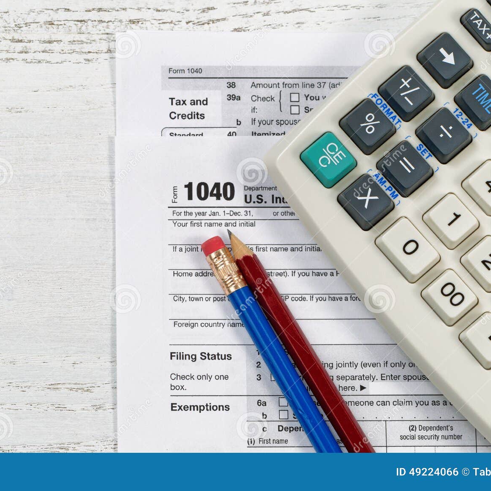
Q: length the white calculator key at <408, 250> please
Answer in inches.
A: 0.7in
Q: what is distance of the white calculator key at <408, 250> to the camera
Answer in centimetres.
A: 21.6cm
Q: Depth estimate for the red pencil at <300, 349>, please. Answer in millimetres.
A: 233mm
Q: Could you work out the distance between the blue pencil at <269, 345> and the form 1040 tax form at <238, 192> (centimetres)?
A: 5.2cm
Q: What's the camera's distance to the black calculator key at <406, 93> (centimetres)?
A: 21.8cm
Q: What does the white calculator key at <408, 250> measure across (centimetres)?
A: 1.2cm
